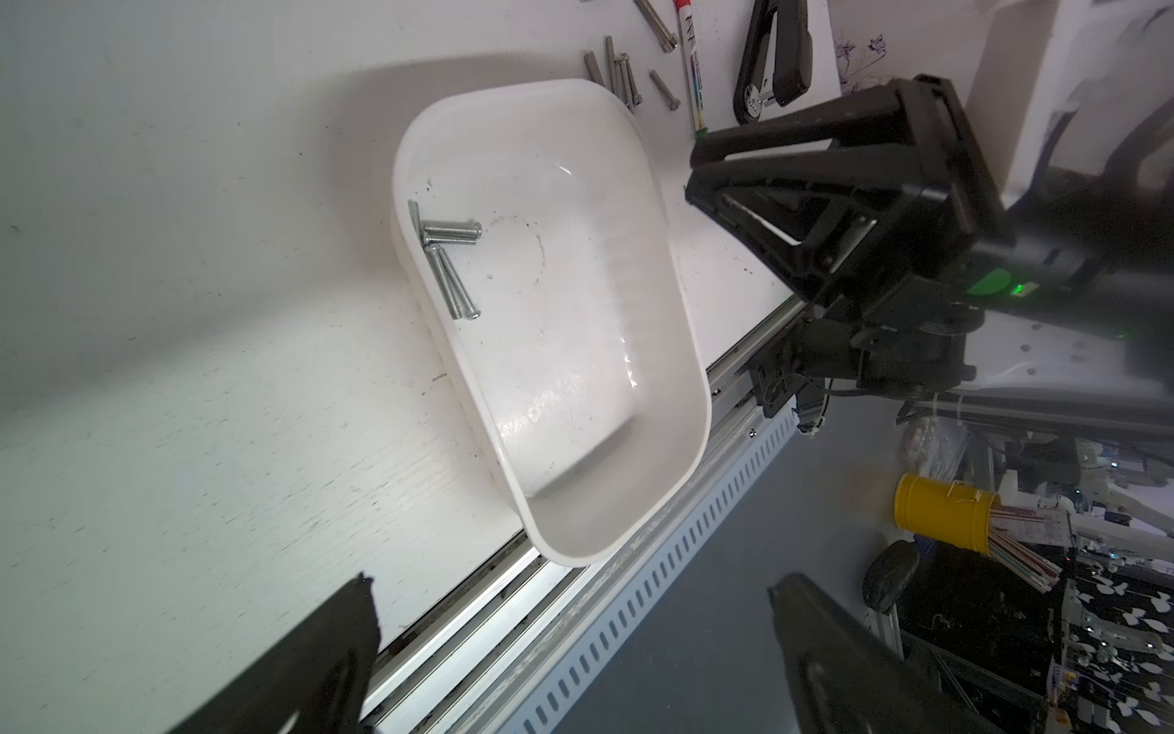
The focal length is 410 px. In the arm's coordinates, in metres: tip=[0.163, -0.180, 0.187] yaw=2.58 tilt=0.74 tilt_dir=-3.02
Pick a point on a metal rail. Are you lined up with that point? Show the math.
Metal rail: pixel (509, 609)
Where the gripper would land if it went straight down: (404, 447)
Error right in the image ≈ 0.067 m
Error up in the image ≈ -0.115 m
Image right, in the arm's axes = (cos(yaw), sin(yaw)) = (cos(2.58), sin(2.58)) = (-0.846, 0.533)
Image up, in the arm's axes = (-sin(yaw), cos(yaw)) = (-0.533, -0.846)
Move = error right * image right + error up * image up = 0.067 * (-0.846, 0.533) + (-0.115) * (-0.533, -0.846) = (0.005, 0.133) m
Target = tip + move = (0.163, -0.180) + (0.005, 0.133) = (0.168, -0.047) m
Distance to move = sqrt(0.005^2 + 0.133^2) = 0.133 m
Lined up (within 0.02 m)? 0.133 >= 0.02, so no
